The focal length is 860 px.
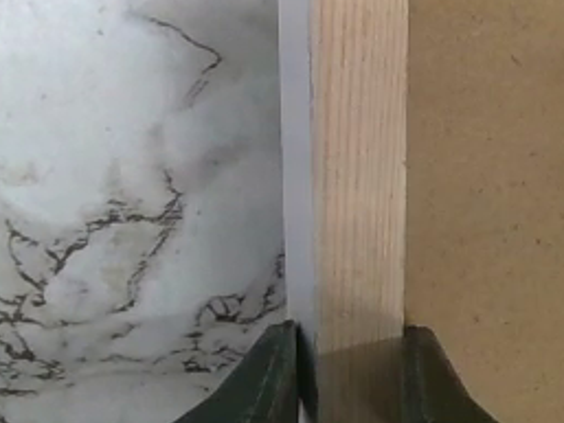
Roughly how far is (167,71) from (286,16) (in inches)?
1.03

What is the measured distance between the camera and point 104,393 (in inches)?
6.51

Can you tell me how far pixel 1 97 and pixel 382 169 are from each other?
6.8cm

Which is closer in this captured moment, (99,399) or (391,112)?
(391,112)

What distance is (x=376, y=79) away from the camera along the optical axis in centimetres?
12.8

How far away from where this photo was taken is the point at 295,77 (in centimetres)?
13.8

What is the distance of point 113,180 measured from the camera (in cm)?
16.0

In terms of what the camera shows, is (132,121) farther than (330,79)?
Yes

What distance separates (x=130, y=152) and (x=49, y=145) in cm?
1.4

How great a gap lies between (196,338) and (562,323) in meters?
0.070

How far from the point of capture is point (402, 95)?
0.129 m

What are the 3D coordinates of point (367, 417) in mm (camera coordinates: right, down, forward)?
(14, 34, 139)

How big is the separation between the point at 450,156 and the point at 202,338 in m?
0.059

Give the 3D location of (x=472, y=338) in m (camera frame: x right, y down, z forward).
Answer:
(0.036, 0.024, 0.159)

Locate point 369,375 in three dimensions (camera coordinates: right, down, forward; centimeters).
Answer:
(1.4, 2.7, 13.7)

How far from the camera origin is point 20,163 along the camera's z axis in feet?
0.512

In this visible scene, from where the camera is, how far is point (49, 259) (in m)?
0.160

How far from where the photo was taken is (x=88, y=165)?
0.520 feet

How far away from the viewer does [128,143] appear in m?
0.159

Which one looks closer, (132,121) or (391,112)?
(391,112)
